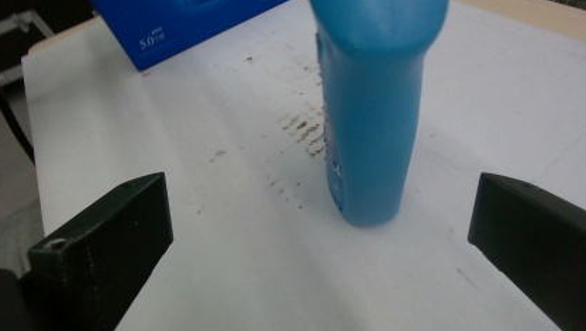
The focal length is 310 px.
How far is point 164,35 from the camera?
38.0 cm

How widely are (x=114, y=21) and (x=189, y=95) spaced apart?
0.389 ft

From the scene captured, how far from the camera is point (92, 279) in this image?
0.061m

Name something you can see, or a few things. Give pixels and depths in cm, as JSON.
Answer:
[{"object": "bottle", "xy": [373, 107], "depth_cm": 13.5}]

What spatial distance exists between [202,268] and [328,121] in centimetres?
14.0

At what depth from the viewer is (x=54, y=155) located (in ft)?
1.059

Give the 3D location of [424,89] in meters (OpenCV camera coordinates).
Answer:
(0.125, -0.072, 0.290)

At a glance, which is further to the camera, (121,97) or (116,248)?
(121,97)

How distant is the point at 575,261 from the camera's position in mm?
65

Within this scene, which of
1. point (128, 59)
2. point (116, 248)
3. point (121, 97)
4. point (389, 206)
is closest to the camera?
point (116, 248)

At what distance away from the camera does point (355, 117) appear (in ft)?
0.467

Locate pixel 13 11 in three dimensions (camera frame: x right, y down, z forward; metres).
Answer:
(-1.258, -0.691, 1.364)

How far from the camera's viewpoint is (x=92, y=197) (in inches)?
10.92

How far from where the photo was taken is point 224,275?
21.3 cm

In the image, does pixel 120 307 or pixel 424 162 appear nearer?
pixel 120 307

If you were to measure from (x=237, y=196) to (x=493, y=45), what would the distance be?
0.969 ft

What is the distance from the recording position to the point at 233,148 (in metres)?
0.285

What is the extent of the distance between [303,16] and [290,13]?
2.2 cm
